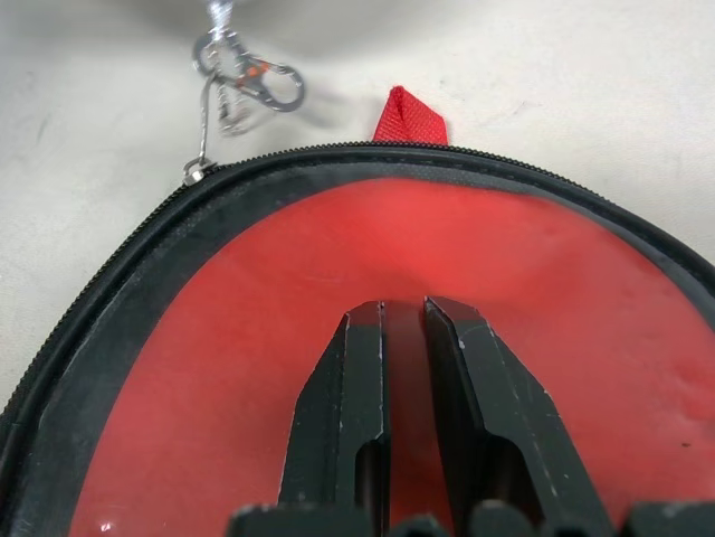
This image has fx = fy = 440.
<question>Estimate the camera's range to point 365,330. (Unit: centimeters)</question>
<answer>about 8.0 cm</answer>
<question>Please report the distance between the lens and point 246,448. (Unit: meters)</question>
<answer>about 0.092 m</answer>
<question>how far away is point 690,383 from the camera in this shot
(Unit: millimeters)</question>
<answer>about 95 mm</answer>
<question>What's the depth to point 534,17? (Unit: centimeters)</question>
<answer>about 15.0 cm</answer>
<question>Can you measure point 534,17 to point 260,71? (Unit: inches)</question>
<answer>about 3.8 in</answer>
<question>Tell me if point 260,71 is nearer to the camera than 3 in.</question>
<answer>no</answer>
